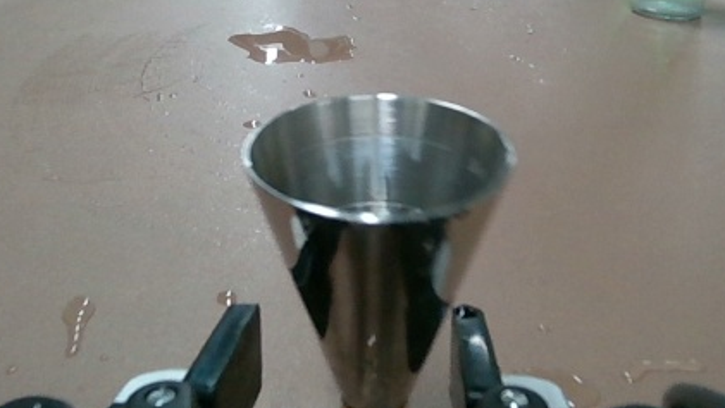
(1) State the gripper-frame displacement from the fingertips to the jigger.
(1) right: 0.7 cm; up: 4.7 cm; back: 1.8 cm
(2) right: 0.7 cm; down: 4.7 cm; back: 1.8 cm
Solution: 1
